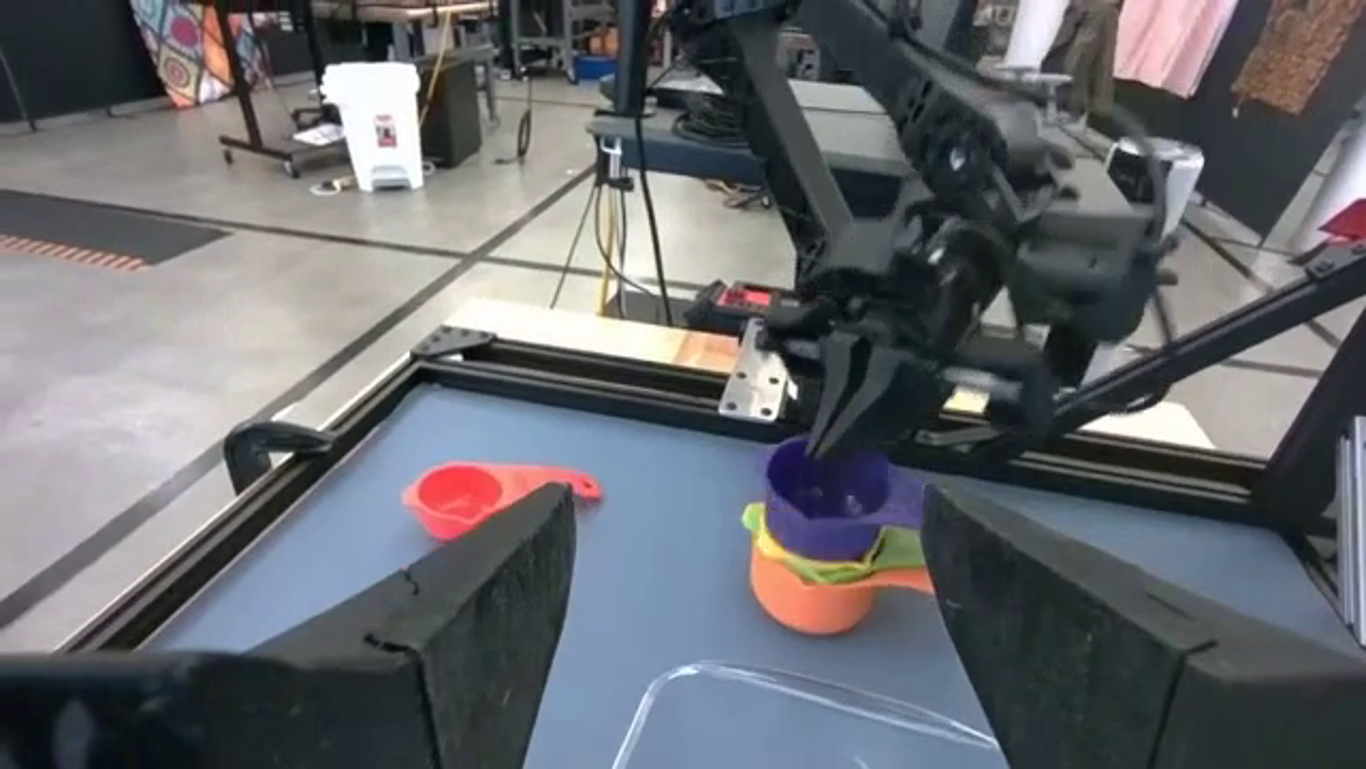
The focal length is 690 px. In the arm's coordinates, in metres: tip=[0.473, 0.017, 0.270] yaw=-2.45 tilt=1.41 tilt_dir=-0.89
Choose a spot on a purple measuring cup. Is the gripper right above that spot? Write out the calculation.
Purple measuring cup: pixel (837, 498)
Where the gripper would land: below the image
Error right in the image ~ 0.092 m
Error up in the image ~ 0.249 m
Image right, in the arm's axes = (cos(yaw), sin(yaw)) = (cos(-2.45), sin(-2.45)) = (-0.770, -0.638)
Image up, in the arm's axes = (-sin(yaw), cos(yaw)) = (0.638, -0.770)
Move = error right * image right + error up * image up = 0.092 * (-0.770, -0.638) + 0.249 * (0.638, -0.770) = (0.088, -0.250) m
New position = tip + move = (0.473, 0.017) + (0.088, -0.250) = (0.561, -0.233) m
Length of the move = sqrt(0.088**2 + (-0.250)**2) = 0.265 m
Lined up (within 0.02 m)? 0.265 >= 0.02, so no
